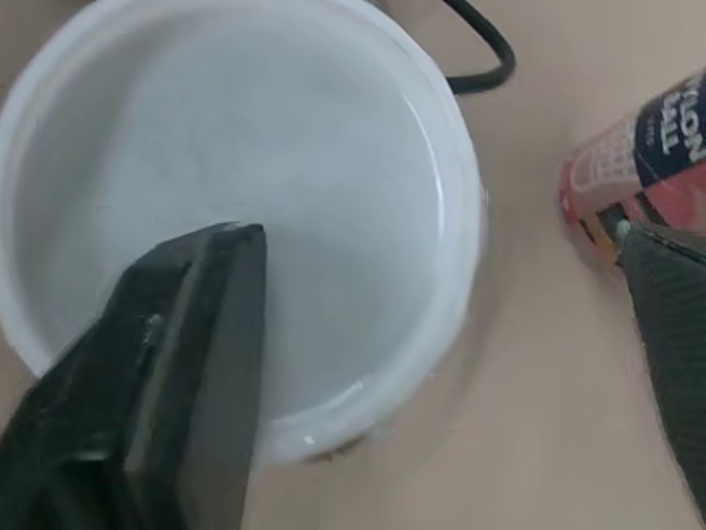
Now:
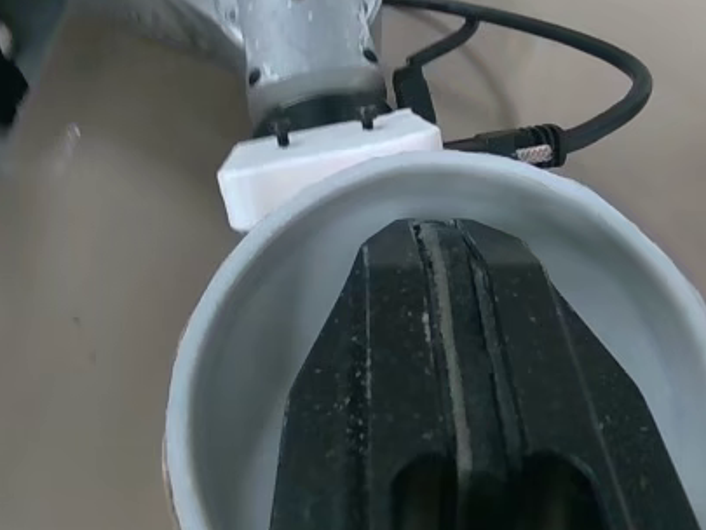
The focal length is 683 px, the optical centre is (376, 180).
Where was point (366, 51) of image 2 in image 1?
out of view
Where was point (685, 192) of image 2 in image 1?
[510, 180]
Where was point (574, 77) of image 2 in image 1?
[458, 50]
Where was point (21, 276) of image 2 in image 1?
out of view
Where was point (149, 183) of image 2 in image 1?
out of view
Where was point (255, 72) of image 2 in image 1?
out of view
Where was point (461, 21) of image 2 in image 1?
out of view
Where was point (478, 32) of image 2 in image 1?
out of view
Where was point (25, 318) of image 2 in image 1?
out of view
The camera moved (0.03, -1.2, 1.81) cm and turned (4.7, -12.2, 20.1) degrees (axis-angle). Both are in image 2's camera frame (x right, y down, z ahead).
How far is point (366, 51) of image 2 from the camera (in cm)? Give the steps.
In image 1: out of view, so can't triangulate
Estimated depth ≈ 20.9 cm
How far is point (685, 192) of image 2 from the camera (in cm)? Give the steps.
In image 1: (510, 180)
Lens distortion: small
Without the rotation = (510, 180) rotated by (-4.7, 12.2, -20.1) degrees = (668, 161)
Parallax in y = 161 - 192 = -31 px
Pixels from centre = 161 - 180 = -19 px
Depth = (focal length × move down - pixels from centre × move ahead) / parallax = (683 × (-1.2) - (-19) × 1.81) / (-31) = (-819.6 - (-34.39)) / (-31) = -785.21 / (-31) = 25.3 cm
